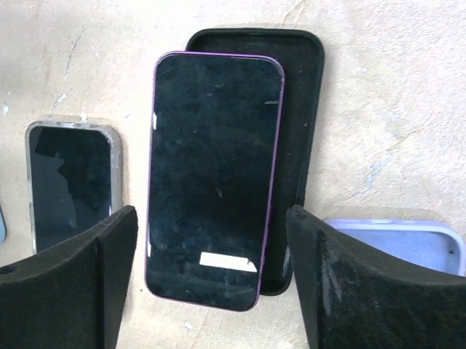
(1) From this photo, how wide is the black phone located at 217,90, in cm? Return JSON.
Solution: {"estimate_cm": 6.9}
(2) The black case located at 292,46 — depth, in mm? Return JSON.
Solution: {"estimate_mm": 161}
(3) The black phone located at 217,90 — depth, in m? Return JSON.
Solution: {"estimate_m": 0.171}
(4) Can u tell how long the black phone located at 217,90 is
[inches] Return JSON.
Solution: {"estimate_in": 5.7}
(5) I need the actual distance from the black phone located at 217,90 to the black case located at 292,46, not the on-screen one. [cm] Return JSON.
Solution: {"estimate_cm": 4.4}
